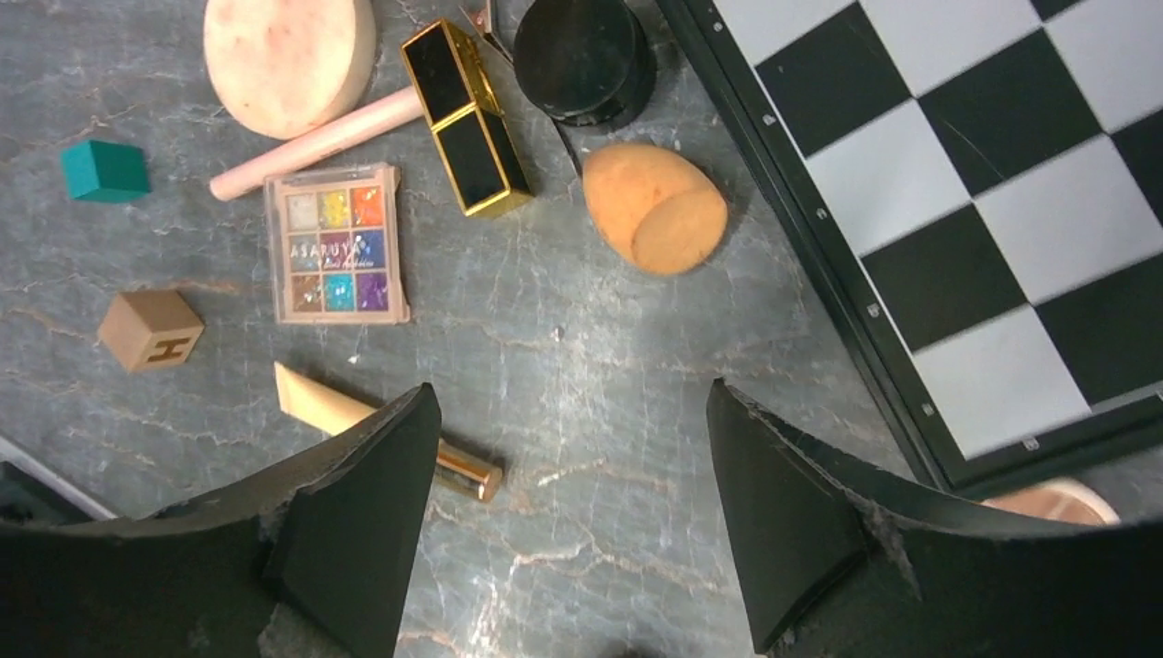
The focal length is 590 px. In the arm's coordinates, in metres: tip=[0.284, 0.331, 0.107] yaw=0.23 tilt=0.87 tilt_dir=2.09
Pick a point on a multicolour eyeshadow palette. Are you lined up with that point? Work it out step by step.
Multicolour eyeshadow palette: pixel (328, 204)
Spot straight below the gripper: (651, 358)
Gap right in the picture ≈ -0.149 m
Gap up in the picture ≈ 0.068 m
Picture right, in the arm's axes = (cos(yaw), sin(yaw)) = (cos(0.23), sin(0.23)) = (0.974, 0.228)
Picture up, in the arm's axes = (-sin(yaw), cos(yaw)) = (-0.228, 0.974)
Move = gap right × picture right + gap up × picture up = -0.149 × (0.974, 0.228) + 0.068 × (-0.228, 0.974) = (-0.161, 0.032) m
New position = tip + move = (0.284, 0.331) + (-0.161, 0.032) = (0.123, 0.363) m
Distance to move = √((-0.161)² + 0.032²) = 0.164 m
Lined up (within 0.02 m)? 0.164 ≥ 0.02, so no
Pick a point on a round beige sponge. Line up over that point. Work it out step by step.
Round beige sponge: pixel (288, 47)
Spot straight below the gripper: (651, 358)
Gap right in the picture ≈ -0.161 m
Gap up in the picture ≈ 0.137 m
Picture right, in the arm's axes = (cos(yaw), sin(yaw)) = (cos(0.23), sin(0.23)) = (0.974, 0.228)
Picture up, in the arm's axes = (-sin(yaw), cos(yaw)) = (-0.228, 0.974)
Move = gap right × picture right + gap up × picture up = -0.161 × (0.974, 0.228) + 0.137 × (-0.228, 0.974) = (-0.188, 0.097) m
New position = tip + move = (0.284, 0.331) + (-0.188, 0.097) = (0.096, 0.428) m
Distance to move = √((-0.188)² + 0.097²) = 0.212 m
Lined up before moving (within 0.02 m)? 0.212 ≥ 0.02, so no
